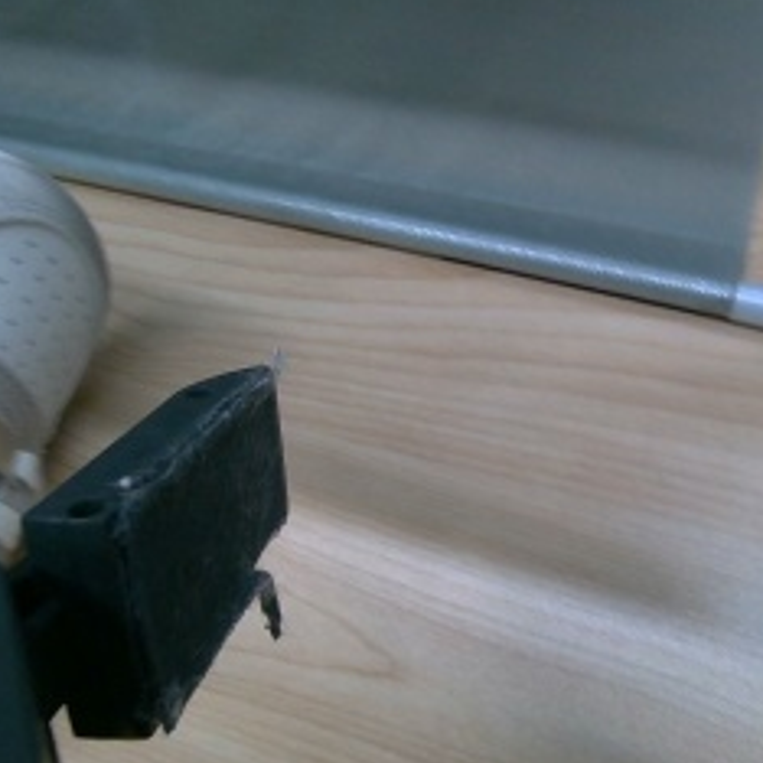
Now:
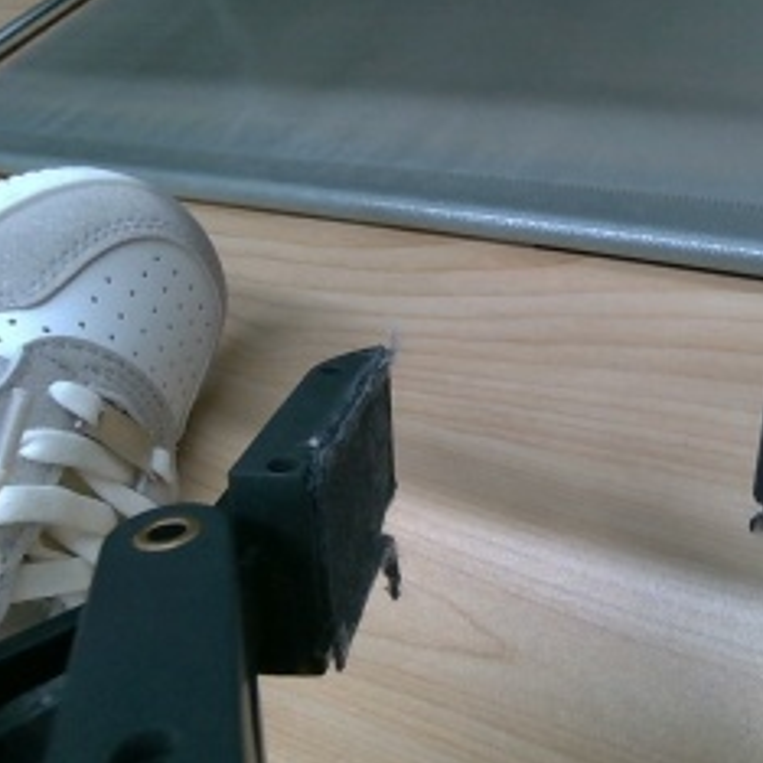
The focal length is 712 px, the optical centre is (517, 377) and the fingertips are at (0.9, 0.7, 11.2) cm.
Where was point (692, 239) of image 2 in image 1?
[596, 262]
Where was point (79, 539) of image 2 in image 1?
out of view
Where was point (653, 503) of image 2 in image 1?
[550, 521]
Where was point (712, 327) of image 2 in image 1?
[611, 349]
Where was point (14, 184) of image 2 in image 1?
out of view
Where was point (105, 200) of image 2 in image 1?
out of view
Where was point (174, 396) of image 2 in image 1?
[44, 394]
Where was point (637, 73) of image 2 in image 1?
[548, 94]
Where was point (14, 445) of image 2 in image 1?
out of view
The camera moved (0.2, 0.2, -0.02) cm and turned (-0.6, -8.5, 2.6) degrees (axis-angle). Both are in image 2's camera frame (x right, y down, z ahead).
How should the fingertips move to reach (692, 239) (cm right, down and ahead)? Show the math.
Same point in image 1: (596, 262)
Lens distortion: small
With the camera's turn undone = (596, 262) rotated by (0.6, 8.5, -2.6) degrees = (700, 245)
Disparity in x = 700 - 692 = 8 px, too small to triangulate
Estimated depth ~ 20.3 cm
Right of the camera = (x - centre x) * depth / focal length = (692 - 517) * 20.3 / 712 = 5.0 cm
Down from the camera = (y - centre y) * depth / focal length = (239 - 377) * 20.3 / 712 = -3.9 cm
Offset = (right, down, depth) - fingertips = (5.0, -3.9, 20.3) - (0.9, 0.7, 11.2) = (4.1, -4.6, 9.1) cm
Between the fingers? no
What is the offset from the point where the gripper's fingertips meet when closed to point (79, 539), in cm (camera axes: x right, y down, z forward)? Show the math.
Same point in image 1: out of view, so can't triangulate
Estimated depth ~ 13.5 cm
Right of the camera = (x - centre x) * depth / focal length = (79 - 517) * 13.5 / 712 = -8.3 cm
Down from the camera = (y - centre y) * depth / focal length = (539 - 377) * 13.5 / 712 = 3.1 cm
Offset = (right, down, depth) - fingertips = (-8.3, 3.1, 13.5) - (0.9, 0.7, 11.2) = (-9.2, 2.4, 2.3) cm
Between the fingers? no
